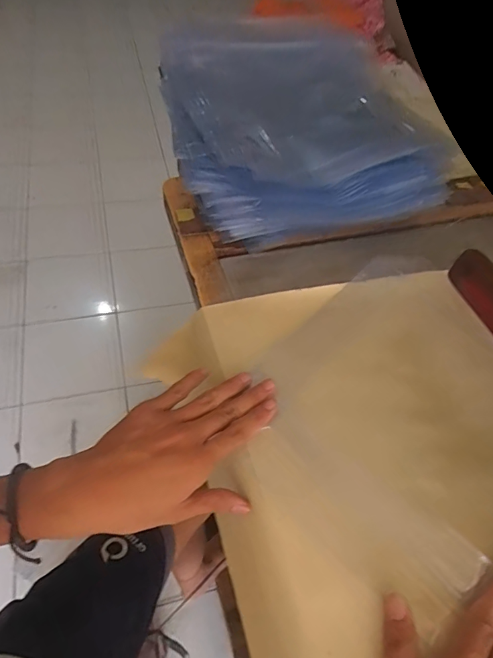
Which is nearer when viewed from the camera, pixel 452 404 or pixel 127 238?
pixel 452 404

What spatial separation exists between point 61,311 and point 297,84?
113.4cm

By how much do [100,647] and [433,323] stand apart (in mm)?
522

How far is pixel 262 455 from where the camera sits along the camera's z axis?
354mm

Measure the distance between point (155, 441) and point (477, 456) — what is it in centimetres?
27.8

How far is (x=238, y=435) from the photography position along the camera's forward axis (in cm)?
34.4

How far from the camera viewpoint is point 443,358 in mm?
433

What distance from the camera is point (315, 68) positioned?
0.62 metres

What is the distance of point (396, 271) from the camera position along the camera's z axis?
1.586 ft

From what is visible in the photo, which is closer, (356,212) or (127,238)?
(356,212)

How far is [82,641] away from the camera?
487 mm

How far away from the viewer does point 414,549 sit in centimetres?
32.5

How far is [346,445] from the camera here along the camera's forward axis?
1.239ft

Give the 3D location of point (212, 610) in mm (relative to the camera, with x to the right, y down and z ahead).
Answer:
(-76, 637, 972)

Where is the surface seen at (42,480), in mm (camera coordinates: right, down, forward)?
(-139, 103, 293)

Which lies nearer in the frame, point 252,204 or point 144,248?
point 252,204

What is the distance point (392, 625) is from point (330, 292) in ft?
0.96

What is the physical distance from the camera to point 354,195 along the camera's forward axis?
1.657 feet

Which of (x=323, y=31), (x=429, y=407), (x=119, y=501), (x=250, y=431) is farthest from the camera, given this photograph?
(x=323, y=31)

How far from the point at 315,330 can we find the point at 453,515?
0.20 m

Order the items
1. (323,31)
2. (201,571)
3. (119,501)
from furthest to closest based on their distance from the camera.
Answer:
(201,571)
(323,31)
(119,501)

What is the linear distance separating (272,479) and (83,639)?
1.119ft

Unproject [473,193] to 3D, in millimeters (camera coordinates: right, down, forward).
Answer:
(328, -196, 621)
